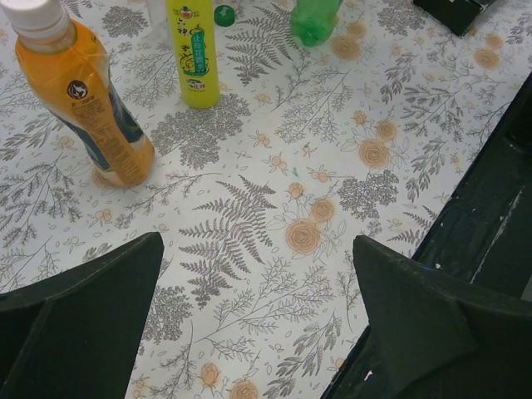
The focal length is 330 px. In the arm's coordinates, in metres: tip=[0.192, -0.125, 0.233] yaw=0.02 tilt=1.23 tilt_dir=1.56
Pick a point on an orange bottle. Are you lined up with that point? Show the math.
Orange bottle: at (91, 104)
Where the gripper would land if it went straight down: (240, 288)
Offset right in the image: about -0.118 m
Offset up in the image: about 0.115 m
Image right, in the arm's axes = (cos(yaw), sin(yaw)) = (cos(0.02), sin(0.02)) = (1.000, 0.020)
Image up, in the arm's axes = (-sin(yaw), cos(yaw)) = (-0.020, 1.000)
Move = offset right * image right + offset up * image up = -0.118 * (1.000, 0.020) + 0.115 * (-0.020, 1.000) = (-0.120, 0.113) m
Goal = tip + move = (0.192, -0.125) + (-0.120, 0.113) = (0.072, -0.012) m
Distance to move = sqrt((-0.120)^2 + 0.113^2) = 0.165 m
Lined up (within 0.02 m)? 0.165 >= 0.02, so no
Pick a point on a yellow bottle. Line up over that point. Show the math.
Yellow bottle: at (193, 50)
Where the gripper would land if it went straight down: (240, 288)
Offset right in the image: about -0.057 m
Offset up in the image: about 0.222 m
Image right, in the arm's axes = (cos(yaw), sin(yaw)) = (cos(0.02), sin(0.02)) = (1.000, 0.020)
Image up, in the arm's axes = (-sin(yaw), cos(yaw)) = (-0.020, 1.000)
Move = offset right * image right + offset up * image up = -0.057 * (1.000, 0.020) + 0.222 * (-0.020, 1.000) = (-0.061, 0.221) m
Goal = tip + move = (0.192, -0.125) + (-0.061, 0.221) = (0.131, 0.096) m
Distance to move = sqrt((-0.061)^2 + 0.221^2) = 0.229 m
Already lined up (within 0.02 m)? 0.229 >= 0.02, so no
